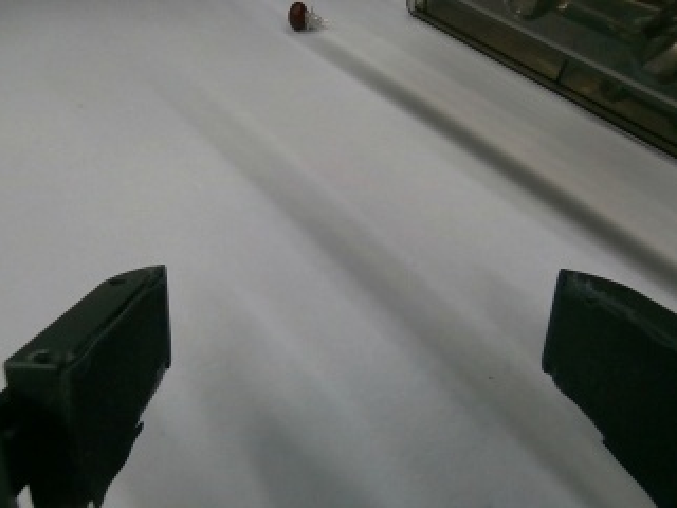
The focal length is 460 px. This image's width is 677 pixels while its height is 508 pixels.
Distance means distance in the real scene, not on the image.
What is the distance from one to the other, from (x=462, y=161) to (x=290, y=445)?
11.4 cm

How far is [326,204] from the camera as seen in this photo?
0.16 meters

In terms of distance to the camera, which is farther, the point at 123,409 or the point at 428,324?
the point at 428,324

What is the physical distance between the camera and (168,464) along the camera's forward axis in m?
0.11

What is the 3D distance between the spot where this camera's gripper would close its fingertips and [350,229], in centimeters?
4.3

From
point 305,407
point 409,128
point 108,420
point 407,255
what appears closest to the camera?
point 108,420

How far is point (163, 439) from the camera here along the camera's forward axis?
0.384ft

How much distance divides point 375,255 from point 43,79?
0.18 metres

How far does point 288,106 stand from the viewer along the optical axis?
0.616 feet

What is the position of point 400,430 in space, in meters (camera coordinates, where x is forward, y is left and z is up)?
(0.119, -0.016, -0.045)

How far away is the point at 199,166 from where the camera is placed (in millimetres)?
170

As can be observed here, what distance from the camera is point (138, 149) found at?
176 millimetres

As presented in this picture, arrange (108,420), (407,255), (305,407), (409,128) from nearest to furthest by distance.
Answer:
1. (108,420)
2. (305,407)
3. (407,255)
4. (409,128)

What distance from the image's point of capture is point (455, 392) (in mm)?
124

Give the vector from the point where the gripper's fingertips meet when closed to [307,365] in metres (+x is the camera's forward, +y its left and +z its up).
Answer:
(0.015, 0.011, -0.025)

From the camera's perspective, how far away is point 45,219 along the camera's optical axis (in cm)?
15.7

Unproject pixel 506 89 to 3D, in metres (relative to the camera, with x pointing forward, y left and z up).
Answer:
(0.192, -0.069, 0.067)

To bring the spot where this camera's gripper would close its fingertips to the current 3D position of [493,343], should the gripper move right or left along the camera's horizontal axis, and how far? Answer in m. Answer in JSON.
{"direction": "right", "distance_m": 0.042}

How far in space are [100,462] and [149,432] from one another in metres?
0.06

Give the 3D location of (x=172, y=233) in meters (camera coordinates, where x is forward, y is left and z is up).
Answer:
(0.153, 0.056, 0.007)

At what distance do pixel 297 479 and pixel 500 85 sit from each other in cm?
16.8

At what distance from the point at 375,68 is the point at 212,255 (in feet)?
0.37

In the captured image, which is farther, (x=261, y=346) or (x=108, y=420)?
(x=261, y=346)

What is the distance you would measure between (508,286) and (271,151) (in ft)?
0.32

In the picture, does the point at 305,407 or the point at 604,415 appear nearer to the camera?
the point at 604,415

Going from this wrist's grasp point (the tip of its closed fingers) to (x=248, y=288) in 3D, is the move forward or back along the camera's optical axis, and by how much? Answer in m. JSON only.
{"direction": "forward", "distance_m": 0.029}

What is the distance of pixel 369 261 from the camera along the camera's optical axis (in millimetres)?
147
